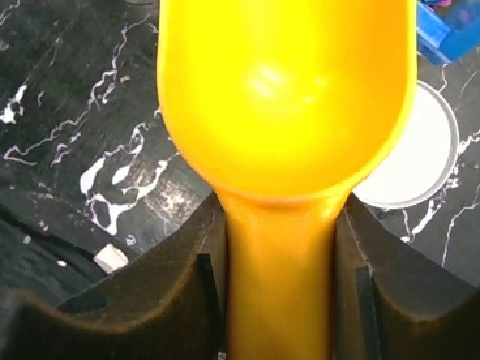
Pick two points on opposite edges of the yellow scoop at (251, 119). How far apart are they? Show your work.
Actual size ≈ 5.3 cm
Endpoints: (164, 119), (404, 119)
Apparent size = 404 - 164 = 240 px
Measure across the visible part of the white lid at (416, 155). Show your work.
Actual size ≈ 7.9 cm
Endpoints: (386, 208), (447, 104)
Apparent size = √((447 - 386)² + (208 - 104)²) = 121 px
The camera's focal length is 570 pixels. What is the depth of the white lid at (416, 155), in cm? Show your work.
Distance = focal length × actual size / apparent size = 570 × 7.9 / 121 = 37.2 cm
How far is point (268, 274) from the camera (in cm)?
11.5
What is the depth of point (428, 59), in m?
0.35
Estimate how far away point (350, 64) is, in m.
0.14
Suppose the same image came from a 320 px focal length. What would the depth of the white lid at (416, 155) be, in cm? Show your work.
Distance = focal length × actual size / apparent size = 320 × 7.9 / 121 = 20.9 cm
